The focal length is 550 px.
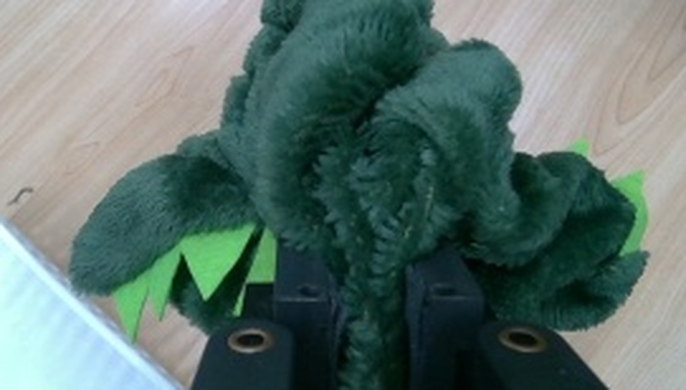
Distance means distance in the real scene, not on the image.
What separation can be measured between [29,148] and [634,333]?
408 millimetres

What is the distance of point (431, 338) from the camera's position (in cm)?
8.0

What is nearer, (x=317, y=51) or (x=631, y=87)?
(x=317, y=51)

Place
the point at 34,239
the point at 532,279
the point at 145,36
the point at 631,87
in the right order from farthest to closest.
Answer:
the point at 145,36, the point at 631,87, the point at 34,239, the point at 532,279

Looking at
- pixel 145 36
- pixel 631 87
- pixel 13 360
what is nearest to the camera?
pixel 13 360

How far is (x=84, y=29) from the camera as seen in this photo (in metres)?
0.415

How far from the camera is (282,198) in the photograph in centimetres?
9.3

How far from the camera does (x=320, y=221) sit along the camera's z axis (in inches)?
3.72

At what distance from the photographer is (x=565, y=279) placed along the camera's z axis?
0.380 feet

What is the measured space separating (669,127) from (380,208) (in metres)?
0.341

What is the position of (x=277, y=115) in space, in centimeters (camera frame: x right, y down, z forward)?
(-1.1, -1.3, 9.1)

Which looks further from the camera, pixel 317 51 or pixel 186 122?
pixel 186 122

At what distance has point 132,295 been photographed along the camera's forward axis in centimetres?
12.1

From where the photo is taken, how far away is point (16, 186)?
36.6 centimetres

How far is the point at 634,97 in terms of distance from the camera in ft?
1.225

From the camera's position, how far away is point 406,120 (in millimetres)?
90

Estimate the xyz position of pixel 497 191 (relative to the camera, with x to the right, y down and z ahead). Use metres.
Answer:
(0.026, -0.001, 0.095)

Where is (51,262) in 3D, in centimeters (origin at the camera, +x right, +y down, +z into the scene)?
(-19.1, 4.4, 34.3)

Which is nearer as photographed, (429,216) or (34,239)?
(429,216)

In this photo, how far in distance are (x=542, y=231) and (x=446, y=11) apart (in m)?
0.337

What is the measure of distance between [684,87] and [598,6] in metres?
0.080

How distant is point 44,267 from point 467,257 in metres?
0.257

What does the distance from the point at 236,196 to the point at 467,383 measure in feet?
0.210
